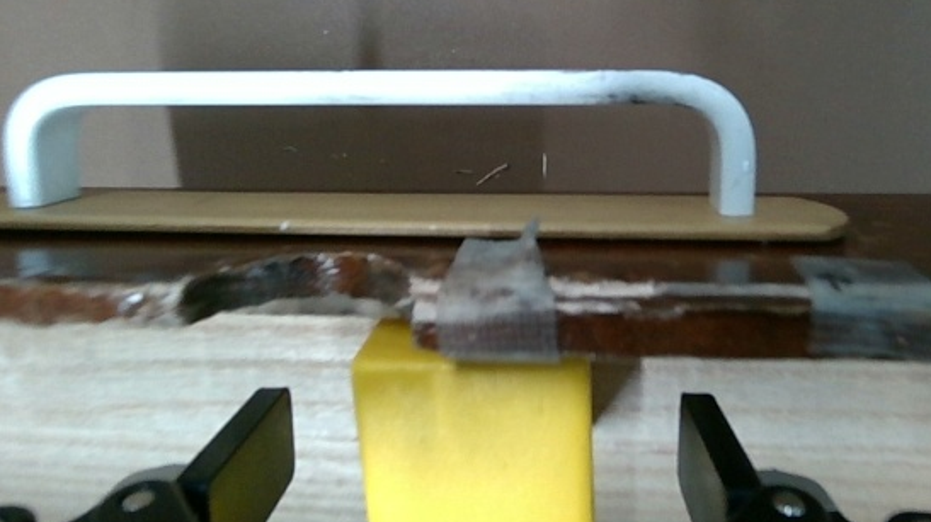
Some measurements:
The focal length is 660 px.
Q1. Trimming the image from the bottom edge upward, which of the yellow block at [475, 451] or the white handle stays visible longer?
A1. The white handle

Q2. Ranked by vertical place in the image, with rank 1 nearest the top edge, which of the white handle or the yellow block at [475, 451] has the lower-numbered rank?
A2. The white handle

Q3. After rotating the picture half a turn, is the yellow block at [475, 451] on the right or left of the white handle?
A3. Left

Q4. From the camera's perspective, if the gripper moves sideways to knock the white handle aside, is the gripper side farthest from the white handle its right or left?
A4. Right

